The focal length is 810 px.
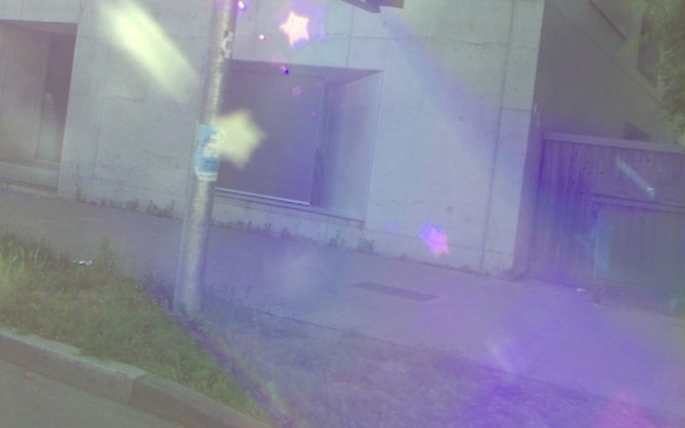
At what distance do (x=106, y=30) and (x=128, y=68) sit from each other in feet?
2.92

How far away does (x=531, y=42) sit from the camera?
10.6 meters

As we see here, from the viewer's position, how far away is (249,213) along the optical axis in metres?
12.7

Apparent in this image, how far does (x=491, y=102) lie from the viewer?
35.5 feet

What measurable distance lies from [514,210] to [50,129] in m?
10.9

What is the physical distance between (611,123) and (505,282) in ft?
19.4

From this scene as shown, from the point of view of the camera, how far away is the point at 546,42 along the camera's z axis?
10730 millimetres

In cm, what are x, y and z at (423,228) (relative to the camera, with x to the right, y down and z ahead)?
(112, 17, 1131)

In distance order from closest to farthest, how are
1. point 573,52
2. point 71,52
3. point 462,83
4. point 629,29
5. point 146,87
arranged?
point 462,83
point 573,52
point 146,87
point 629,29
point 71,52

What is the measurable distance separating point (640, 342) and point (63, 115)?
1379cm

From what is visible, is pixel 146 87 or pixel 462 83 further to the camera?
pixel 146 87

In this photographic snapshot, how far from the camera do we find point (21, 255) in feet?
24.5

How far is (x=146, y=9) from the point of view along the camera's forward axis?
44.9 ft

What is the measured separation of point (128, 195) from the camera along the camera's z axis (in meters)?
13.9

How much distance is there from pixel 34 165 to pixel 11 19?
2845 mm

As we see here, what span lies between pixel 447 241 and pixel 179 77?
5.33 meters

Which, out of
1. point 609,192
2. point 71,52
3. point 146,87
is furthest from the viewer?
point 71,52

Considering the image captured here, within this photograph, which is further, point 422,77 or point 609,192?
point 422,77

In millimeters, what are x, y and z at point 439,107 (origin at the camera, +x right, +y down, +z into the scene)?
(1330, -1423, 11188)

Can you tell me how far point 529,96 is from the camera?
10595 mm

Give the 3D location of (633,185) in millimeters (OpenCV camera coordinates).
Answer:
(3462, -340, 9764)

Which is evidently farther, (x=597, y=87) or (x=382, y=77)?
(x=597, y=87)

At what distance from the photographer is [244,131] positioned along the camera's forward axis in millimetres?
13041
